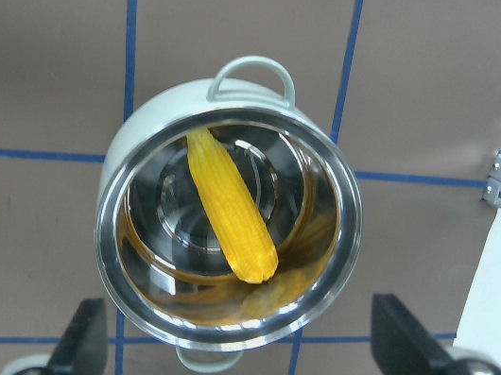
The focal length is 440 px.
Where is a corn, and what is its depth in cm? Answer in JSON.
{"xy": [231, 210], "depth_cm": 42.2}
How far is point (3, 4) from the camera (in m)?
0.426
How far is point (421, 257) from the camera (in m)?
0.568
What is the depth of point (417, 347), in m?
0.113
